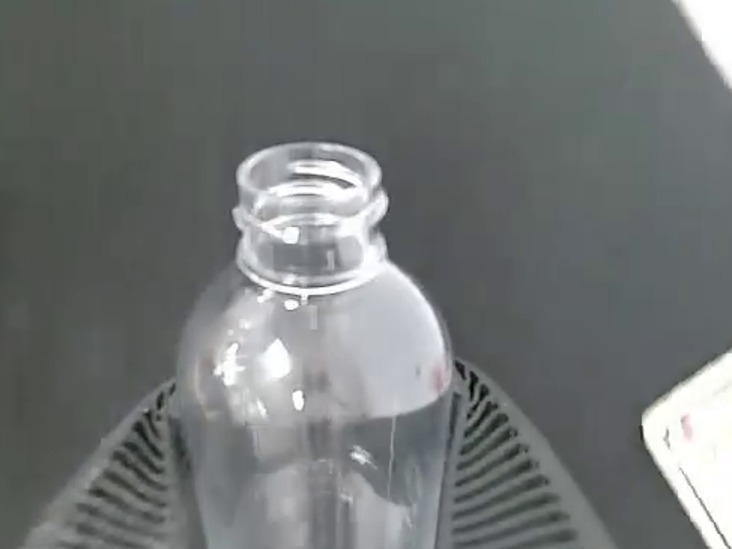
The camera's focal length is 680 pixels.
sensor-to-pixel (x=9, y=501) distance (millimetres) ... 173
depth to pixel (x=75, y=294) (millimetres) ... 195
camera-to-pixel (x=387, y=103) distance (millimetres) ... 248
